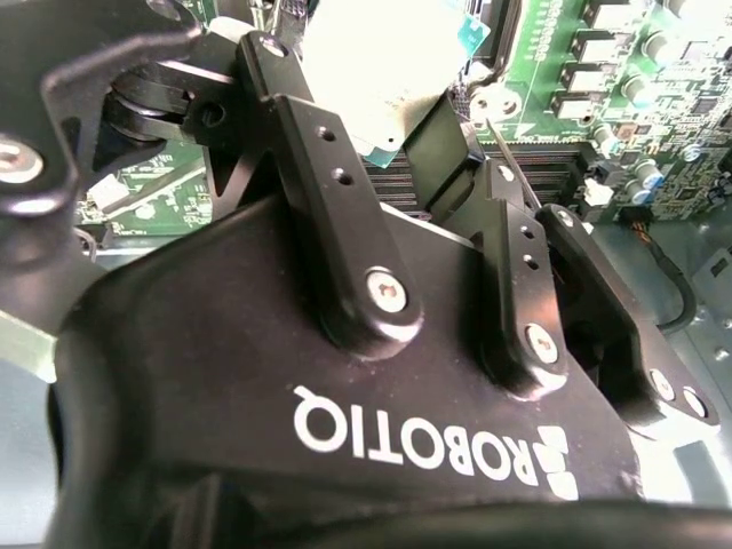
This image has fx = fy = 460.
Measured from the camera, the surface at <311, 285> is 0.07 m away.
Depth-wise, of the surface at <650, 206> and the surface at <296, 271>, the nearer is the surface at <296, 271>.
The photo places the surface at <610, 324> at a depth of 0.10 m.
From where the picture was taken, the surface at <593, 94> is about 0.16 m away.
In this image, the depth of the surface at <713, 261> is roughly 0.18 m.
